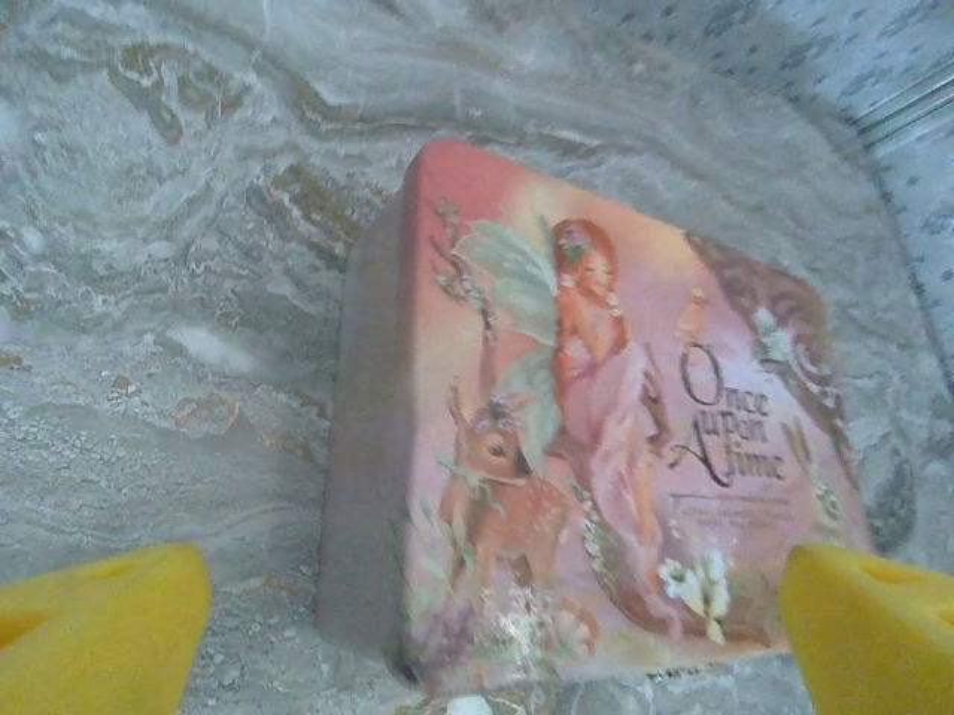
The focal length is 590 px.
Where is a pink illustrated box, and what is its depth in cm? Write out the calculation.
Position in the image: (591, 443)
Edges: (582, 677), (627, 209)
Size in pixels = √((627 − 582)² + (677 − 209)²) = 470 px
Actual size ≈ 17.8 cm
Depth = focal length × actual size / size in pixels = 590 × 17.8 / 470 = 22.3 cm
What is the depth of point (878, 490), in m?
0.448
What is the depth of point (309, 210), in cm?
26.6
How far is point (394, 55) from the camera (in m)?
0.315
